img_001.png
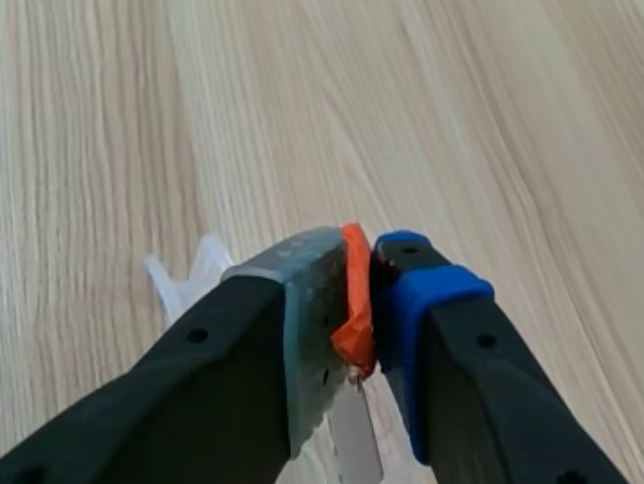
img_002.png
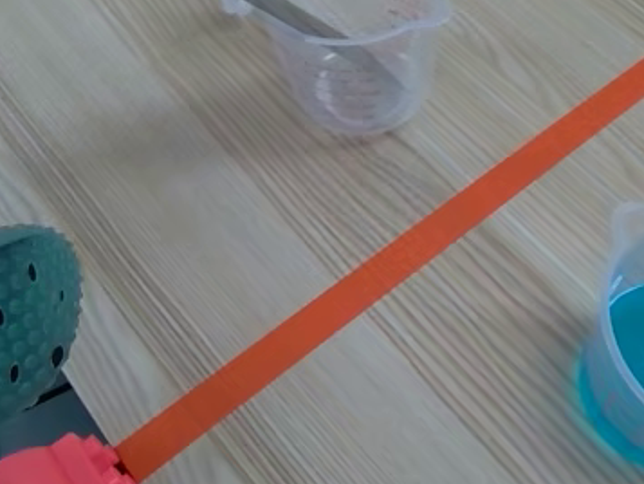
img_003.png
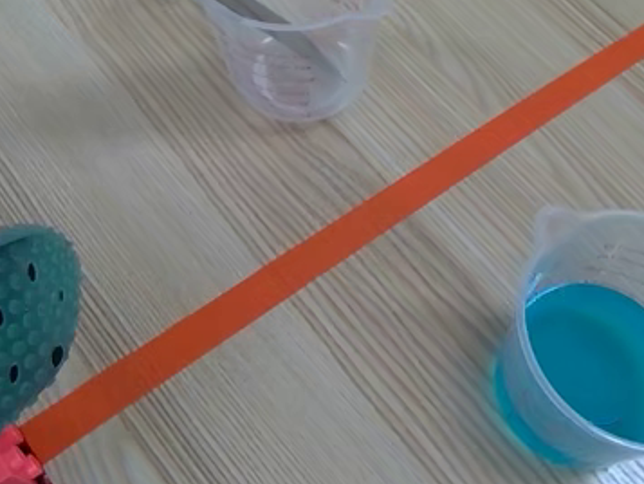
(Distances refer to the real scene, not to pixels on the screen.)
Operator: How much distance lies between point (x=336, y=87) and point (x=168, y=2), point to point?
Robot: approx. 13.1 cm
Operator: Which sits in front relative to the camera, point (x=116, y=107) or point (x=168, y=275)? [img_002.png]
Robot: point (x=168, y=275)
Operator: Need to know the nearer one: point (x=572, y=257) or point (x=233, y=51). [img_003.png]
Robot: point (x=572, y=257)
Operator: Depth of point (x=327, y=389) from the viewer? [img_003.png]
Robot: approx. 31.9 cm
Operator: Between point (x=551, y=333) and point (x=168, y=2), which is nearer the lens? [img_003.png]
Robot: point (x=551, y=333)
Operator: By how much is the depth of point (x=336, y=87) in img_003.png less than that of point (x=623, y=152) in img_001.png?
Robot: 5.5 cm
